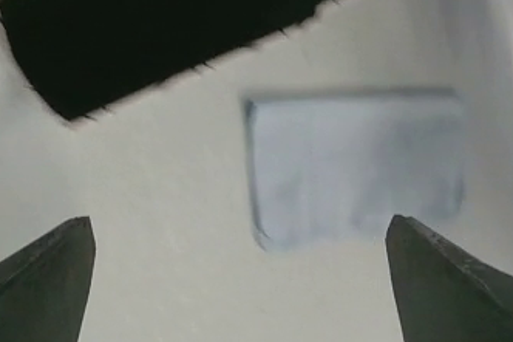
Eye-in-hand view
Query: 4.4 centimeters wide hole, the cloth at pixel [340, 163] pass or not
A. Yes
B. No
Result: B
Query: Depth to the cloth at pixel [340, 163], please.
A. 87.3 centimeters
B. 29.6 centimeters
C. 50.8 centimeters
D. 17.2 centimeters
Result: B
